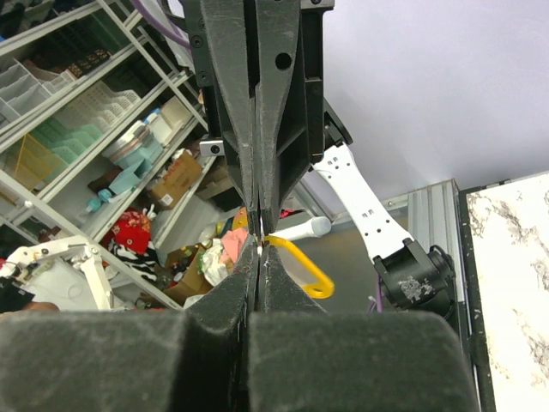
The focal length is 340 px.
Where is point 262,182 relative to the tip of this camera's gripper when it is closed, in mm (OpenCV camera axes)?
(0, -31, 1)

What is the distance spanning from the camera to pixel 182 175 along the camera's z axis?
93.26 inches

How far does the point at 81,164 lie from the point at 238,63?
2.003 metres

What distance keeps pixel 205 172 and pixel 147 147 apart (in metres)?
0.511

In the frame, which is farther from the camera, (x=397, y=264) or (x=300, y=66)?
(x=397, y=264)

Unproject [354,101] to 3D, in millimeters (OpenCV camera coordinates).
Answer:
(144, -196, 622)

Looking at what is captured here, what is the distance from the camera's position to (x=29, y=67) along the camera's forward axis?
1.887 meters

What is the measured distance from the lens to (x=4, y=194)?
188.0 cm

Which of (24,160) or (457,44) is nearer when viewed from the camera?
(457,44)

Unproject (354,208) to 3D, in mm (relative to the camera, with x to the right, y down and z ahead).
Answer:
(115, 0, 497)

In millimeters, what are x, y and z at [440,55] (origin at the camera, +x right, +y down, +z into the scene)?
(259, -241, 527)

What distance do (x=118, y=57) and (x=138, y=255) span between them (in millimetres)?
1369

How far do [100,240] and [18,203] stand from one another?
18.87 inches

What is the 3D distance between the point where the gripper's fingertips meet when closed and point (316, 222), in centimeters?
65.6

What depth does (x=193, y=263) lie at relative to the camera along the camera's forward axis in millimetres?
2126

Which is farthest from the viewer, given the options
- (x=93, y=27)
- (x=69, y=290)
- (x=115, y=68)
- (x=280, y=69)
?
(x=115, y=68)

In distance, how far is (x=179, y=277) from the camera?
2.113m

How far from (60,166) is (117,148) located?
38.3 cm

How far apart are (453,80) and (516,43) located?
0.092m

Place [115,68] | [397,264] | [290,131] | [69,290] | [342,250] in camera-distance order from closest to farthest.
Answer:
[290,131], [397,264], [342,250], [69,290], [115,68]

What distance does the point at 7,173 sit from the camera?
1.626m

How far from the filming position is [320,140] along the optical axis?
20.5 centimetres

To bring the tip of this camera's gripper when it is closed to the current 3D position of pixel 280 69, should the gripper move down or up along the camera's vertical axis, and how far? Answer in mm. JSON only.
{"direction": "up", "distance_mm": 86}

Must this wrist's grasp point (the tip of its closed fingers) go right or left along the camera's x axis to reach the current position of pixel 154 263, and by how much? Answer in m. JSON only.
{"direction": "left", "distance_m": 0.715}

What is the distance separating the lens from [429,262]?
1.407ft

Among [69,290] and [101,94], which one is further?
[101,94]

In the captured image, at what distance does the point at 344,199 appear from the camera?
0.506m
